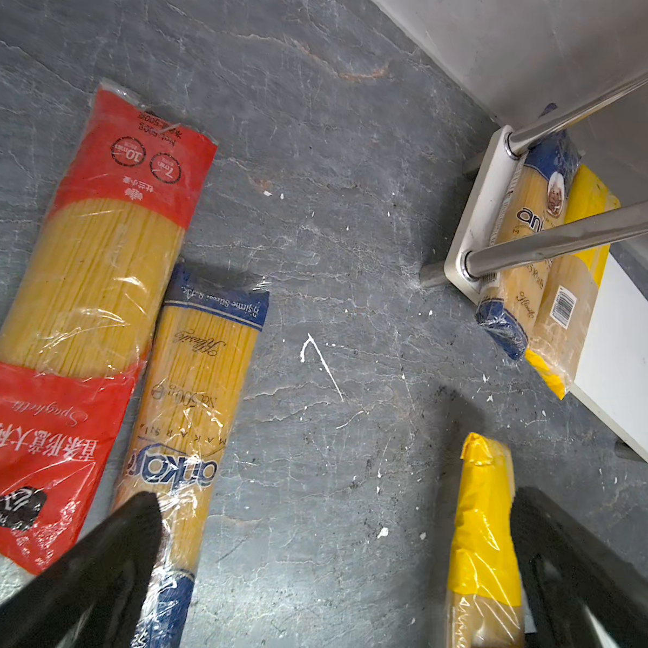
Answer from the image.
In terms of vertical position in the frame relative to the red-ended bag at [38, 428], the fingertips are further down.
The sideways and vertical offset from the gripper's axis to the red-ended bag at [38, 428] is 17 centimetres left and 7 centimetres down.
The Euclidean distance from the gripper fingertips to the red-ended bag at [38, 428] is 21 centimetres.
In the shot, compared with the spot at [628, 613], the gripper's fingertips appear higher.
